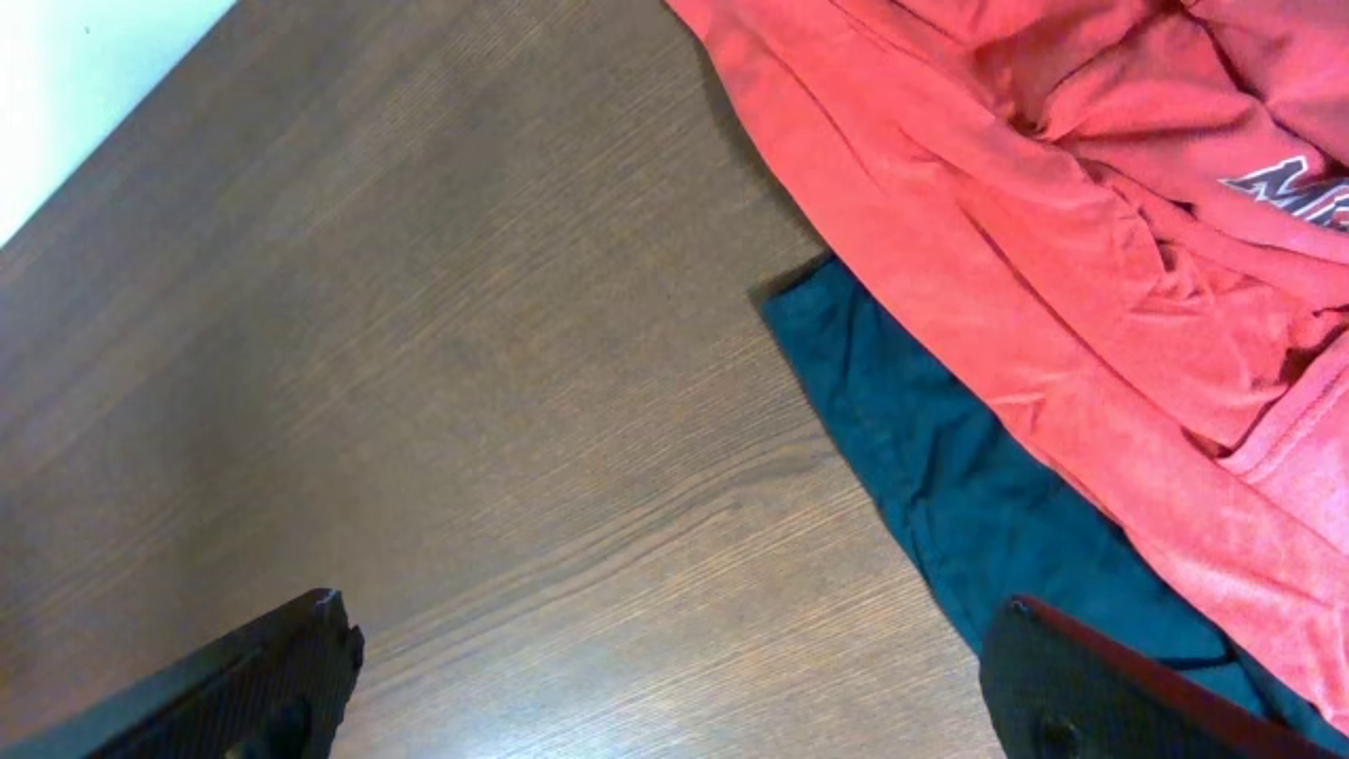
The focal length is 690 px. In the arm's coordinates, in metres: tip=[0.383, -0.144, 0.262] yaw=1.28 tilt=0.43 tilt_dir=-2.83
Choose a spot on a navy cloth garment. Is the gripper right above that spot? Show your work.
Navy cloth garment: pixel (1000, 534)
Where the gripper would land: (803, 407)
Gap right in the picture ~ 0.093 m
Gap up in the picture ~ -0.056 m
Picture right, in the arm's axes = (cos(yaw), sin(yaw)) = (cos(1.28), sin(1.28)) = (0.287, 0.958)
Picture up, in the arm's axes = (-sin(yaw), cos(yaw)) = (-0.958, 0.287)
Move = gap right * picture right + gap up * picture up = 0.093 * (0.287, 0.958) + (-0.056) * (-0.958, 0.287) = (0.080, 0.073) m
New position = tip + move = (0.383, -0.144) + (0.080, 0.073) = (0.463, -0.071) m
Distance to move = sqrt(0.080**2 + 0.073**2) = 0.108 m
Lined up (within 0.02 m)? 0.108 >= 0.02, so no
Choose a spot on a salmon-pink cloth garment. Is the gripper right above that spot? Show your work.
Salmon-pink cloth garment: pixel (1057, 159)
Where the gripper would land: (803, 407)
Gap right in the picture ~ 0.102 m
Gap up in the picture ~ 0.109 m
Picture right, in the arm's axes = (cos(yaw), sin(yaw)) = (cos(1.28), sin(1.28)) = (0.287, 0.958)
Picture up, in the arm's axes = (-sin(yaw), cos(yaw)) = (-0.958, 0.287)
Move = gap right * picture right + gap up * picture up = 0.102 * (0.287, 0.958) + 0.109 * (-0.958, 0.287) = (-0.075, 0.129) m
New position = tip + move = (0.383, -0.144) + (-0.075, 0.129) = (0.308, -0.015) m
Distance to move = sqrt((-0.075)**2 + 0.129**2) = 0.149 m
Lined up (within 0.02 m)? 0.149 >= 0.02, so no
